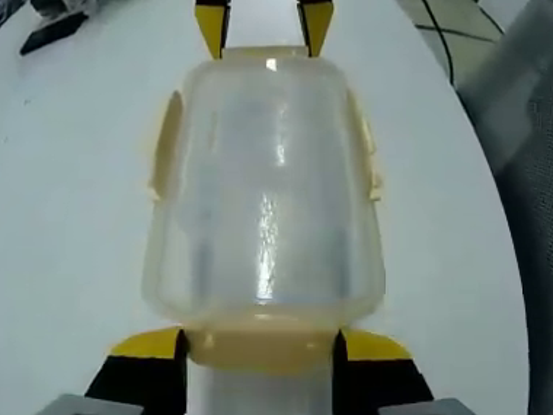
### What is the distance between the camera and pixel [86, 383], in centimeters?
The depth is 17.9 centimeters.

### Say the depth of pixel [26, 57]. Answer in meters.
The depth is 0.423 meters.

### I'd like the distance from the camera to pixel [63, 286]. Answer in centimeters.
Its depth is about 21.6 centimeters.

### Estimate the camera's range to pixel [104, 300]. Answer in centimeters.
It's roughly 21.2 centimeters from the lens.

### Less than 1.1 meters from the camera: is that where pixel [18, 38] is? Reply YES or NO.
YES

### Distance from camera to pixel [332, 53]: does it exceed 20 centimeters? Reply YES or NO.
YES

